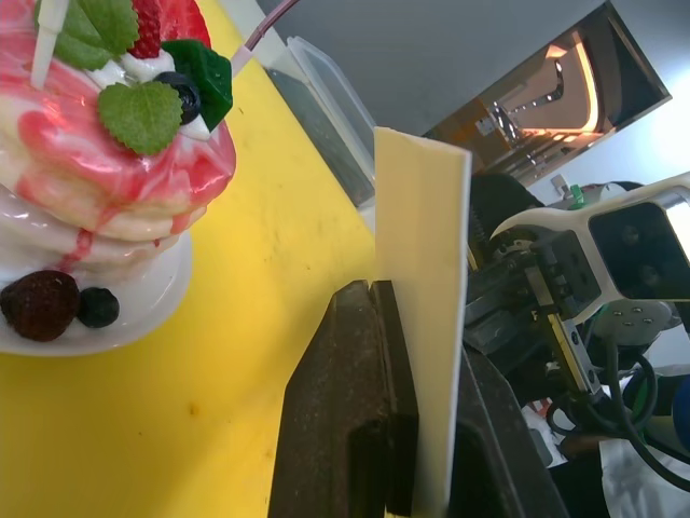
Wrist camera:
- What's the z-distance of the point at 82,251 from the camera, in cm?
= 12.3
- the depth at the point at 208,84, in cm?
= 13.8
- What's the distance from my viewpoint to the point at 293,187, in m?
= 0.364
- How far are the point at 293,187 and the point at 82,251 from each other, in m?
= 0.250
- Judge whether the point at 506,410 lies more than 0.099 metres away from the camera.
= no
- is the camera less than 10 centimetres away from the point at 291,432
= yes
